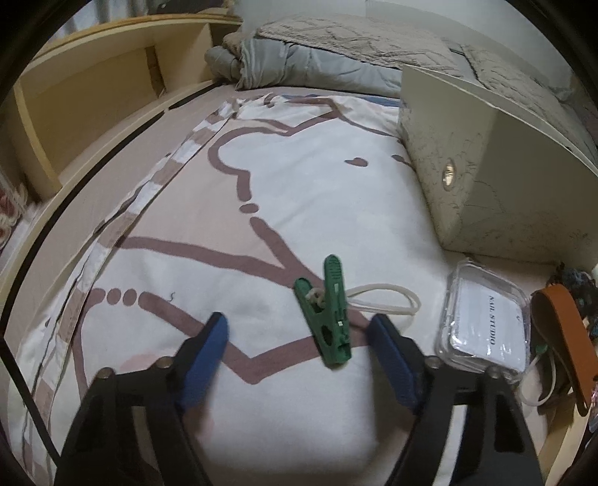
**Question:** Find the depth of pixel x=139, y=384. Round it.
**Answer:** about 2 in

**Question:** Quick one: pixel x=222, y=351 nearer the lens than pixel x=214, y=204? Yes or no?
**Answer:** yes

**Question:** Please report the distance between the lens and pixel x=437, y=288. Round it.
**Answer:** about 5 in

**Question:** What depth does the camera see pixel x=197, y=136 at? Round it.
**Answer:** about 9 in

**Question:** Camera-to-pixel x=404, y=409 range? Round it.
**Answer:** about 3 in

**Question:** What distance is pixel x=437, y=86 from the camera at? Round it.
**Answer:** about 5 in

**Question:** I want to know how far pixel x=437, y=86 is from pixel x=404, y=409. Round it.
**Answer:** about 9 in

